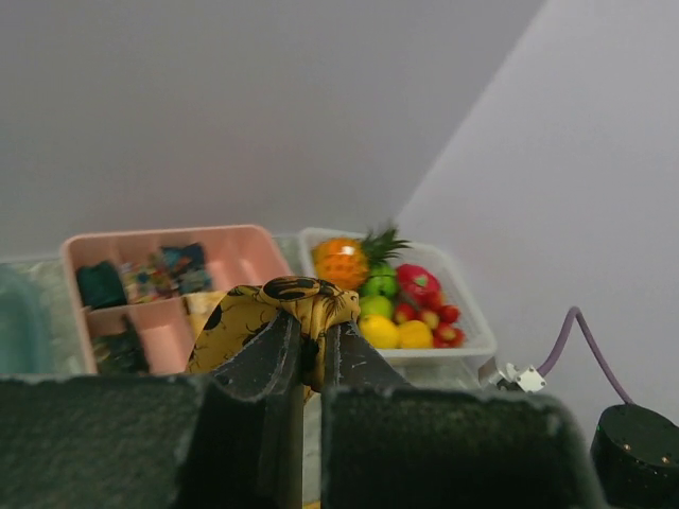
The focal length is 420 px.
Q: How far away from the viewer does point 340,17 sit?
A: Approximately 53.7cm.
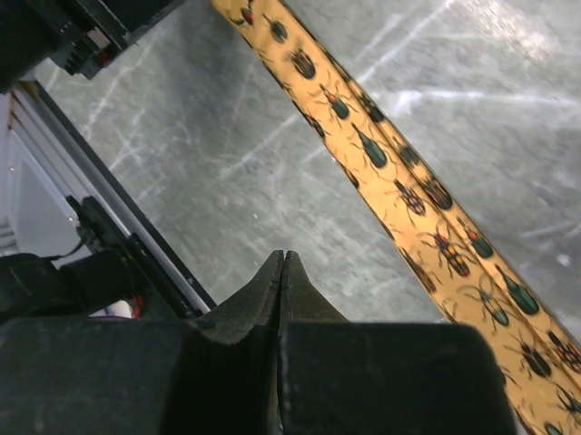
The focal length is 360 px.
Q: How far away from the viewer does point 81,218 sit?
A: Approximately 43.4cm.
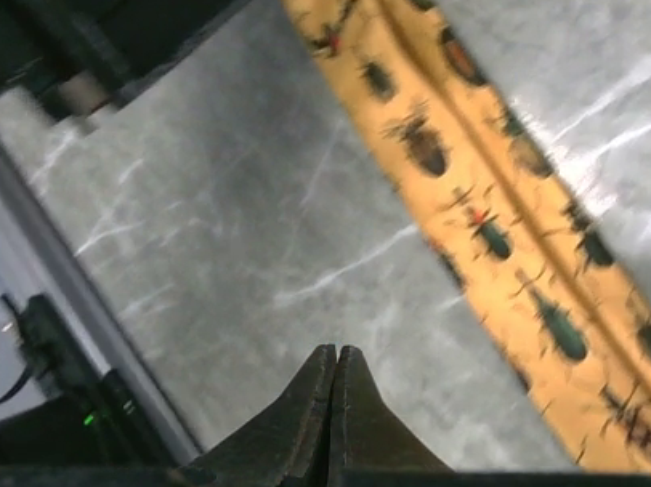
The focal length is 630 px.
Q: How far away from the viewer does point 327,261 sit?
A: Approximately 26.1cm.
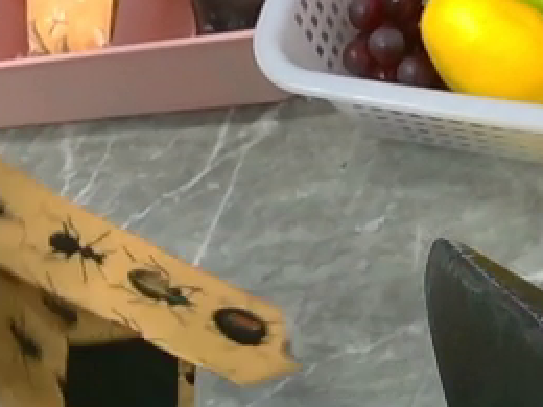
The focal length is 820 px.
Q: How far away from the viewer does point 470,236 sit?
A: Approximately 46.2cm.
